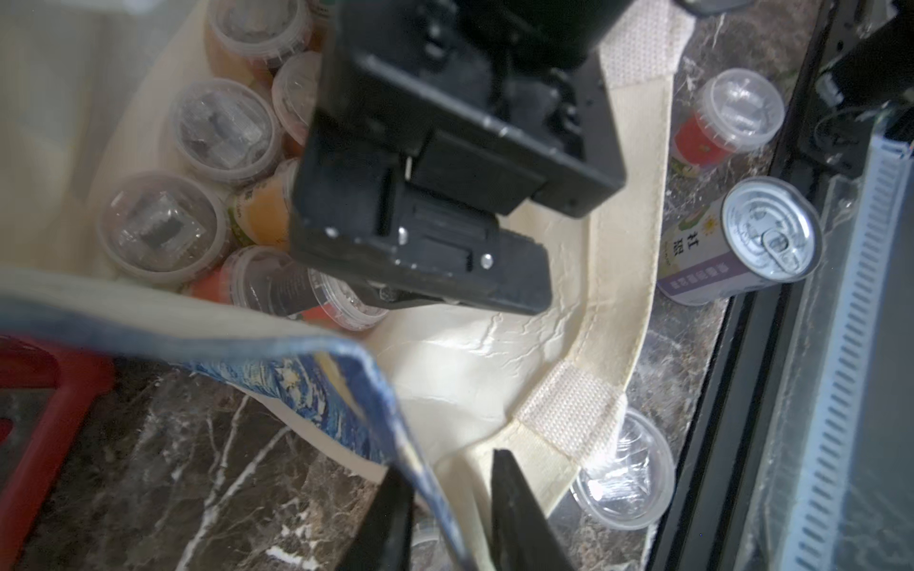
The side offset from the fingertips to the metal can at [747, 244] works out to 209 millimeters to the right.
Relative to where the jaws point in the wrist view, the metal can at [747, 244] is 9 millimeters up.
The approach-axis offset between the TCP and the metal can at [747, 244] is 152 millimeters.
